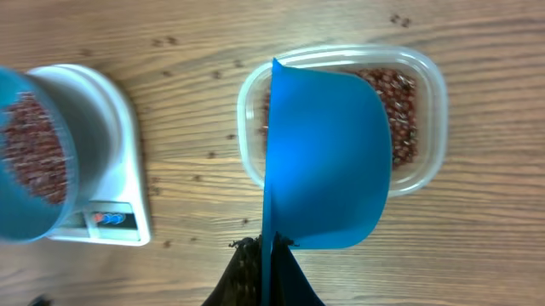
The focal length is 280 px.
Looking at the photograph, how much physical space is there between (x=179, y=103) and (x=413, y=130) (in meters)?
0.24

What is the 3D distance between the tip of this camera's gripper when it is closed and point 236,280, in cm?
3.2

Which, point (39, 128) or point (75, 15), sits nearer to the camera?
point (39, 128)

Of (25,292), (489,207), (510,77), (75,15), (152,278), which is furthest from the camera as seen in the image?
(25,292)

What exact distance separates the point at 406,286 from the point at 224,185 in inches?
9.13

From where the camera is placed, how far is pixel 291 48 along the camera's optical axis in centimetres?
28.0

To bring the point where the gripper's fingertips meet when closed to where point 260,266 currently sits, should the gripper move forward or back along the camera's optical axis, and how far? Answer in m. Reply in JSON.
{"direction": "back", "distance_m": 0.023}

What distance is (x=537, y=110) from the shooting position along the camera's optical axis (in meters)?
0.25

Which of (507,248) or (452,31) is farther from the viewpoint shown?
(507,248)

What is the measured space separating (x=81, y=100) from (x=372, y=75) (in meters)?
0.28

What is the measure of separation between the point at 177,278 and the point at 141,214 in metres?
0.10

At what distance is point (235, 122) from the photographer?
0.30m

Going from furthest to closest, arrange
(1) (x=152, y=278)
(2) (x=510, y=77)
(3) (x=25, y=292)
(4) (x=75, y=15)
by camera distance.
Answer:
1. (3) (x=25, y=292)
2. (1) (x=152, y=278)
3. (4) (x=75, y=15)
4. (2) (x=510, y=77)

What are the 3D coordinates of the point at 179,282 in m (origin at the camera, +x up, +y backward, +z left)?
(-0.172, -0.360, 0.119)

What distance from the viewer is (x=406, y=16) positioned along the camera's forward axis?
0.835 feet

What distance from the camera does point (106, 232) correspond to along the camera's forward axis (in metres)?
0.35

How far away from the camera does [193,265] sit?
351 mm

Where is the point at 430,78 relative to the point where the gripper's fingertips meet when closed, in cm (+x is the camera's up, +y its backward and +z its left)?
(8.8, -10.3, -11.6)

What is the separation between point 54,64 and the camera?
335 millimetres

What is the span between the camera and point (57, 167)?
29.8 centimetres

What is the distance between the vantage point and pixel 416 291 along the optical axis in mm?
302

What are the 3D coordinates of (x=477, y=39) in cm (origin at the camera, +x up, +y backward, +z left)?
(10.2, -24.7, -18.7)

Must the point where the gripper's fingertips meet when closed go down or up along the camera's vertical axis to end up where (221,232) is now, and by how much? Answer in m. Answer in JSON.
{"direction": "down", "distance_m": 0.063}

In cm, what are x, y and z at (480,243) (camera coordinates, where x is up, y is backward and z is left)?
(-9.4, -27.9, -21.5)

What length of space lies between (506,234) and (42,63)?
556mm

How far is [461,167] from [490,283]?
0.425ft
